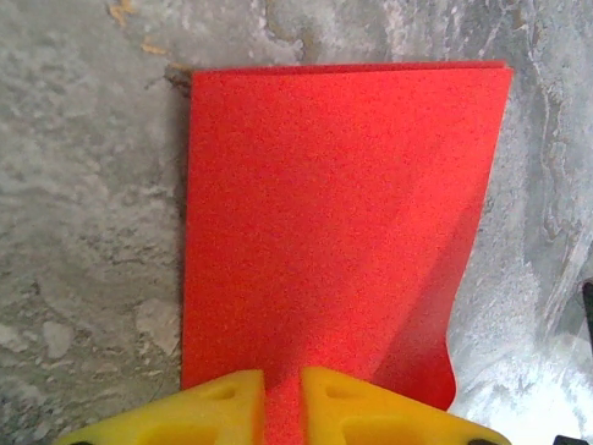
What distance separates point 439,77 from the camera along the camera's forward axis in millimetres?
98

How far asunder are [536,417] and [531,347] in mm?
109

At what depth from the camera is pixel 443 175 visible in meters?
0.113

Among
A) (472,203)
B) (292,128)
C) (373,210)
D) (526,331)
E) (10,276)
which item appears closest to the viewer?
(10,276)

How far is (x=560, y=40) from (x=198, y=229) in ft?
0.440

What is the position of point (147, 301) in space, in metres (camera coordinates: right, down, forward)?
(-0.021, 0.011, 0.068)

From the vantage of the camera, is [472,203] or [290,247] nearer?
[290,247]

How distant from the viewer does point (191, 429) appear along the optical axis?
0.070 metres

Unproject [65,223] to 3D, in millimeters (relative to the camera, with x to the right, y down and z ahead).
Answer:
(-27, 0, 55)

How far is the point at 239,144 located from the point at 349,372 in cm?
6.9

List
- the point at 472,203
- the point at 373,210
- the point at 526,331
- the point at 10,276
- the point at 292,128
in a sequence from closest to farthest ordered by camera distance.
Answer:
1. the point at 10,276
2. the point at 292,128
3. the point at 373,210
4. the point at 472,203
5. the point at 526,331

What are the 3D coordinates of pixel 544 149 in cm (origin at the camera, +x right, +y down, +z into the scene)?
(8.6, -2.5, 16.9)

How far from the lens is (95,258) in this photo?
0.196 ft

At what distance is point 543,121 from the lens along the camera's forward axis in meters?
0.159

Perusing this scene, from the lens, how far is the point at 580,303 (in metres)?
0.309

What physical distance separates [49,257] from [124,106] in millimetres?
20

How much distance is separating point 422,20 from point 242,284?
61 millimetres

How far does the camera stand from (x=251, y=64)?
0.067 metres

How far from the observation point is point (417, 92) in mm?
95

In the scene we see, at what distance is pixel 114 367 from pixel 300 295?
0.120 feet

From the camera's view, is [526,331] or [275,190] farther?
[526,331]

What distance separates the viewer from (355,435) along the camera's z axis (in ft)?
0.236

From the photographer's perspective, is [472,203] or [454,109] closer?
[454,109]
